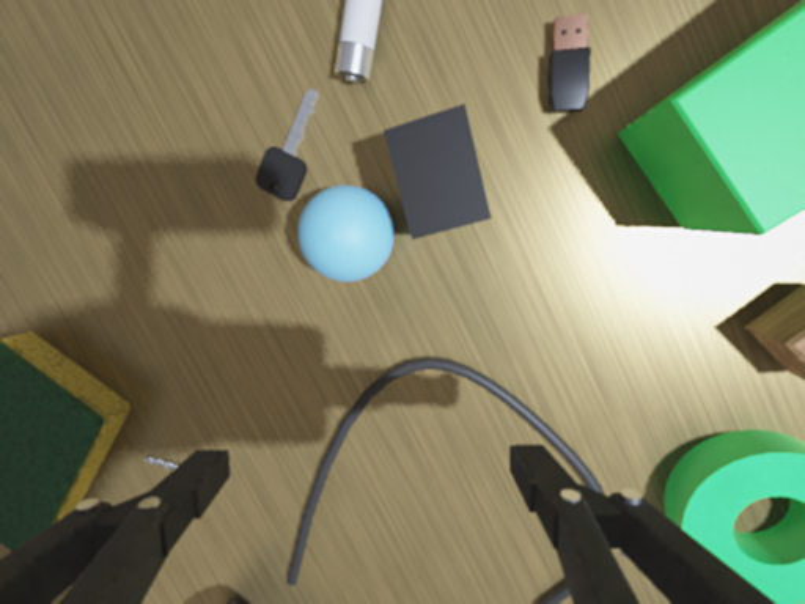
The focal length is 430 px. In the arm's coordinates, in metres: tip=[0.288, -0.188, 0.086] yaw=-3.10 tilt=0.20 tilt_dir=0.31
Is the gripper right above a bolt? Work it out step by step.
Bolt: pixel (161, 463)
Spot straight below the gripper: (407, 378)
Error right in the image ≈ -0.141 m
Error up in the image ≈ -0.057 m
Image right, in the arm's axes = (cos(yaw), sin(yaw)) = (cos(-3.10), sin(-3.10)) = (-0.999, -0.042)
Image up, in the arm's axes = (-sin(yaw), cos(yaw)) = (0.042, -0.999)
Move = error right · image right + error up · image up = -0.141 · (-0.999, -0.042) + (-0.057) · (0.042, -0.999) = (0.138, 0.063) m
New position = tip + move = (0.288, -0.188) + (0.138, 0.063) = (0.426, -0.125) m
Distance to move = √(0.138² + 0.063²) = 0.152 m
Lined up (within 0.02 m)? 0.152 ≥ 0.02, so no
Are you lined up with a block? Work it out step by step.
Block: pixel (437, 172)
Spot straight below the gripper: (407, 378)
Error right in the image ≈ 0.019 m
Error up in the image ≈ 0.092 m
Image right, in the arm's axes = (cos(yaw), sin(yaw)) = (cos(-3.10), sin(-3.10)) = (-0.999, -0.042)
Image up, in the arm's axes = (-sin(yaw), cos(yaw)) = (0.042, -0.999)
Move = error right · image right + error up · image up = 0.019 · (-0.999, -0.042) + 0.092 · (0.042, -0.999) = (-0.015, -0.093) m
New position = tip + move = (0.288, -0.188) + (-0.015, -0.093) = (0.273, -0.281) m
Distance to move = √((-0.015)² + (-0.093)²) = 0.094 m
Lined up (within 0.02 m)? 0.094 ≥ 0.02, so no
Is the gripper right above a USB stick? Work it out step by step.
USB stick: pixel (569, 65)
Spot straight below the gripper: (407, 378)
Error right in the image ≈ 0.067 m
Error up in the image ≈ 0.133 m
Image right, in the arm's axes = (cos(yaw), sin(yaw)) = (cos(-3.10), sin(-3.10)) = (-0.999, -0.042)
Image up, in the arm's axes = (-sin(yaw), cos(yaw)) = (0.042, -0.999)
Move = error right · image right + error up · image up = 0.067 · (-0.999, -0.042) + 0.133 · (0.042, -0.999) = (-0.061, -0.136) m
New position = tip + move = (0.288, -0.188) + (-0.061, -0.136) = (0.227, -0.324) m
Distance to move = √((-0.061)² + (-0.136)²) = 0.149 m
Lined up (within 0.02 m)? 0.149 ≥ 0.02, so no
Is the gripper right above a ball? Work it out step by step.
Ball: pixel (345, 233)
Spot straight below the gripper: (407, 378)
Error right in the image ≈ -0.016 m
Error up in the image ≈ 0.072 m
Image right, in the arm's axes = (cos(yaw), sin(yaw)) = (cos(-3.10), sin(-3.10)) = (-0.999, -0.042)
Image up, in the arm's axes = (-sin(yaw), cos(yaw)) = (0.042, -0.999)
Move = error right · image right + error up · image up = -0.016 · (-0.999, -0.042) + 0.072 · (0.042, -0.999) = (0.019, -0.071) m
New position = tip + move = (0.288, -0.188) + (0.019, -0.071) = (0.307, -0.259) m
Distance to move = √(0.019² + (-0.071)²) = 0.073 m
Lined up (within 0.02 m)? 0.073 ≥ 0.02, so no
